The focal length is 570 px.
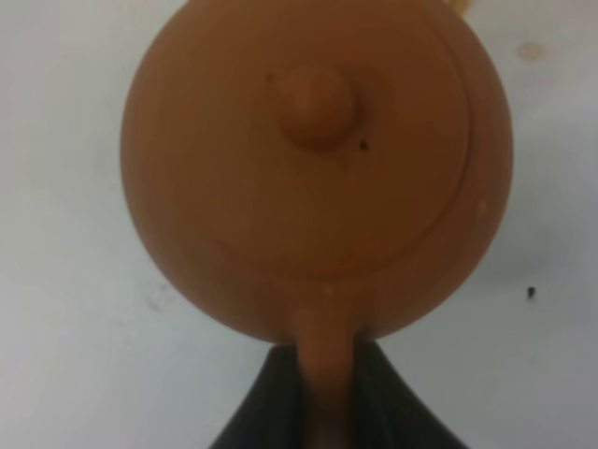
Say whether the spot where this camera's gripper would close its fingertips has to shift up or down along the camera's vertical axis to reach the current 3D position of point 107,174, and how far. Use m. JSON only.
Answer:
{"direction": "up", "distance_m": 0.050}

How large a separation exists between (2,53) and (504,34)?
19.9cm

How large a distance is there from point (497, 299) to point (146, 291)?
0.442 feet

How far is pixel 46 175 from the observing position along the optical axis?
0.230m

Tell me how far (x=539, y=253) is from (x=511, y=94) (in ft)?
0.201

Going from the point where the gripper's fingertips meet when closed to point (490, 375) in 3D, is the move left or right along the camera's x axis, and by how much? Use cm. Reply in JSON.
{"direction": "right", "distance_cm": 6.8}

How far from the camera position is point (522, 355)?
8.41 inches

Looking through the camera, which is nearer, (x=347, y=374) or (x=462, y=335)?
(x=347, y=374)

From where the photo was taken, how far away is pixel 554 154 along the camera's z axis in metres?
0.217

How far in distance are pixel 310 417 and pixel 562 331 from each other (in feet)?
0.475

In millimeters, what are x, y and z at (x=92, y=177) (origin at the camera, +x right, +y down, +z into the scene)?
(-83, -19, 229)

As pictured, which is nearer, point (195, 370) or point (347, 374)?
point (347, 374)

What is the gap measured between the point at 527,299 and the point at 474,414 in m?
0.047

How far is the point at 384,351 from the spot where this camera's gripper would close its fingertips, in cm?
10.4

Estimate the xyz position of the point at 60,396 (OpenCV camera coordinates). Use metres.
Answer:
(-0.094, 0.067, 0.225)

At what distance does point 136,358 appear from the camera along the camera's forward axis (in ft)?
0.733

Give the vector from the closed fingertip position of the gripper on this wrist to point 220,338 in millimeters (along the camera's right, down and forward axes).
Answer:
(-34, 14, 101)

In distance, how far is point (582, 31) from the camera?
217 millimetres

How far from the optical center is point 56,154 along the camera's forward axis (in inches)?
9.06

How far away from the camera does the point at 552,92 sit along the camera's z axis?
21.8cm

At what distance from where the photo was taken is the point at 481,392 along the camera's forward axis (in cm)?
21.4

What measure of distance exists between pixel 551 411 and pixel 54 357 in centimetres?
19.0

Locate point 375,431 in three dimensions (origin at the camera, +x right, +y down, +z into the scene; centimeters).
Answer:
(1.1, 3.1, 8.6)

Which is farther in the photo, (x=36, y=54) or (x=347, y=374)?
(x=36, y=54)

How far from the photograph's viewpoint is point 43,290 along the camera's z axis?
22.8 centimetres
